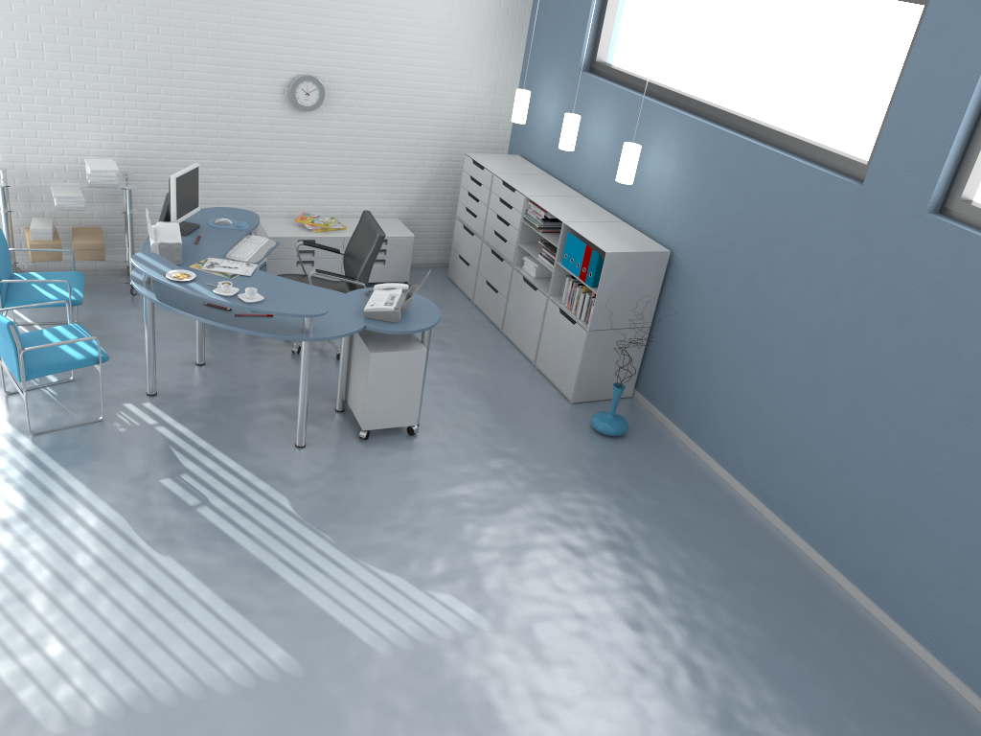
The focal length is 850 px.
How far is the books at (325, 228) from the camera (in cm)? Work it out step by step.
Opposite edges: (308, 229), (346, 226)
True size ~ 31.8 cm
Apparent size = sqrt((346 - 308)**2 + (229 - 226)**2) = 38 px
Distance = focal length * true size / apparent size = 850 * 31.8 / 38 = 711.3 cm
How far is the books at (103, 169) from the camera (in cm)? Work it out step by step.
Opposite edges: (85, 168), (118, 168)
True size ~ 23.6 cm
Apparent size = 118 - 85 = 33 px
Distance = focal length * true size / apparent size = 850 * 23.6 / 33 = 607.9 cm
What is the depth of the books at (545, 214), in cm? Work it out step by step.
Opposite edges: (530, 202), (559, 222)
True size ~ 25.7 cm
Apparent size = sqrt((559 - 530)**2 + (222 - 202)**2) = 35 px
Distance = focal length * true size / apparent size = 850 * 25.7 / 35 = 624.1 cm
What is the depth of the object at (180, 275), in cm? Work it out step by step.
Opposite edges: (165, 274), (196, 276)
True size ~ 17.0 cm
Apparent size = sqrt((196 - 165)**2 + (276 - 274)**2) = 31 px
Distance = focal length * true size / apparent size = 850 * 17.0 / 31 = 466.1 cm
